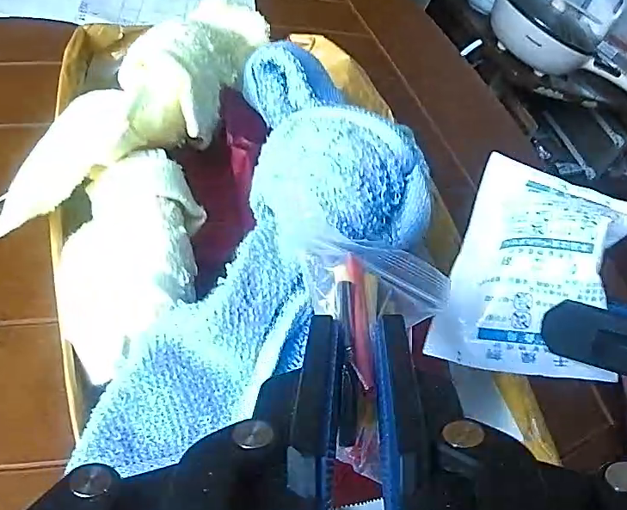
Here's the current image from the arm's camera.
closer to camera: the spot at pixel (x=306, y=470) or the blue towel located at (x=335, y=181)? The spot at pixel (x=306, y=470).
closer to camera: the spot at pixel (x=625, y=149) or the spot at pixel (x=248, y=457)? The spot at pixel (x=248, y=457).
closer to camera: the spot at pixel (x=527, y=14) or the spot at pixel (x=1, y=384)? The spot at pixel (x=1, y=384).
